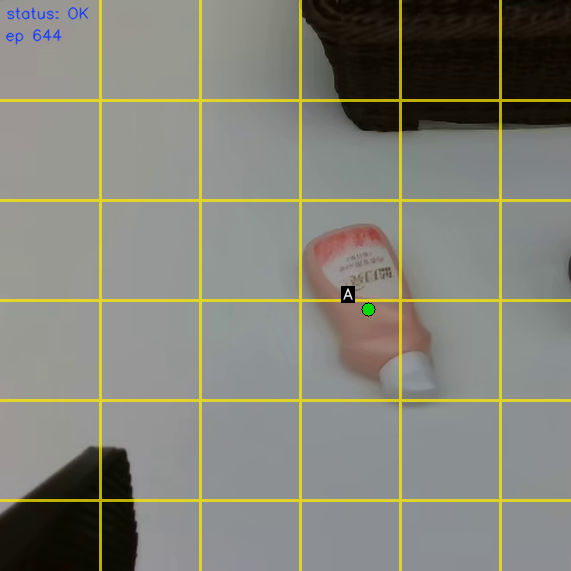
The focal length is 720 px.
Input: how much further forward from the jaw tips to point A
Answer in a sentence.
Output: The remaining forward travel before the fingers are even with point A is 10.3 inches.
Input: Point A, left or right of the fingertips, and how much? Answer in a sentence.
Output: The left/right displacement of point A relative to the tool tip is 0.4 inches right.
